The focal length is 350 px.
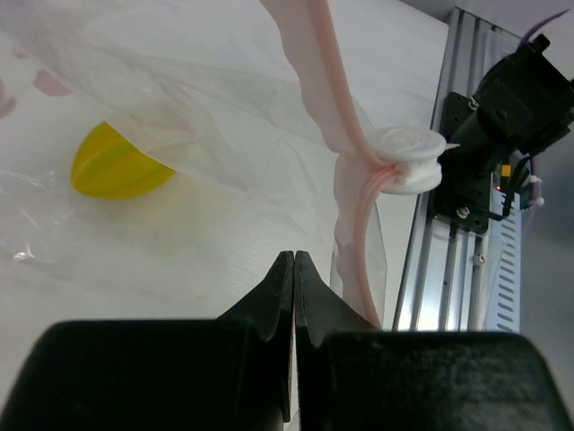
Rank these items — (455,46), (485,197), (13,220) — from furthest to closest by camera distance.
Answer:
(455,46), (485,197), (13,220)

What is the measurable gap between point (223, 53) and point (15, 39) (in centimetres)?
20.4

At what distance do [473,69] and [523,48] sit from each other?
0.237m

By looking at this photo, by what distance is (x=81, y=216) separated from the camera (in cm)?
29.0

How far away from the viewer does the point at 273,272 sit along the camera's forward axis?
119mm

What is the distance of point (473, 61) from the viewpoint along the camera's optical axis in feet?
1.706

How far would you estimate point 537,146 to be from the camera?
32.8 cm

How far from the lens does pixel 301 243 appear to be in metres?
0.332

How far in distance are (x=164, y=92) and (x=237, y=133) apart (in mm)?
86

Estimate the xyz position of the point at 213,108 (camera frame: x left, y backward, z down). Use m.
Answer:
(0.084, -0.372, -0.115)

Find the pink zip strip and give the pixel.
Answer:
(316, 63)

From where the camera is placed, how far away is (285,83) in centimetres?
40.2

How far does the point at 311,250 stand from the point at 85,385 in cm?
30.4

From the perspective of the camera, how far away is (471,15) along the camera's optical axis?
569mm

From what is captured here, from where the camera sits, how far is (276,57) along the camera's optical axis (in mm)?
419

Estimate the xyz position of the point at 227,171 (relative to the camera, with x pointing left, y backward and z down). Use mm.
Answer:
(63, -343, -43)

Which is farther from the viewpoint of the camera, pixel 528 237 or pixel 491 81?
pixel 528 237

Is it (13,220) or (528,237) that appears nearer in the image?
(13,220)

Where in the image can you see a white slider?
(408, 161)
